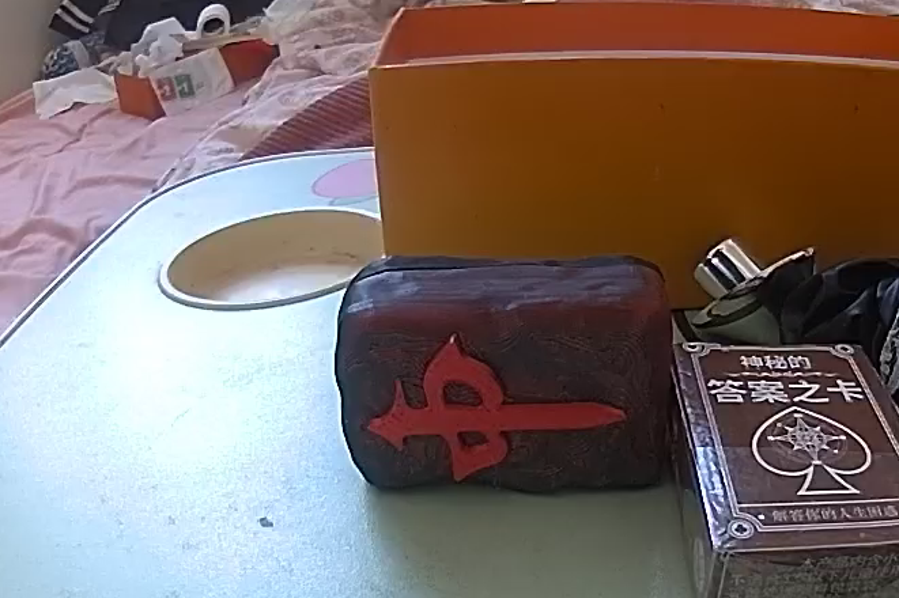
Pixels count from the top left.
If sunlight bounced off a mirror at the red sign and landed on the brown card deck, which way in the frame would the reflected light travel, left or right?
right
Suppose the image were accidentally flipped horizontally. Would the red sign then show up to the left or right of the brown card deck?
right
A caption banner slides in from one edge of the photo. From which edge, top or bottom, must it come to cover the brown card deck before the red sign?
bottom
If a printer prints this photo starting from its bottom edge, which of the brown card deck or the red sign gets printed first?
the brown card deck
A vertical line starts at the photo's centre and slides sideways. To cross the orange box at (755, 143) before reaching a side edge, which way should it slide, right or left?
right
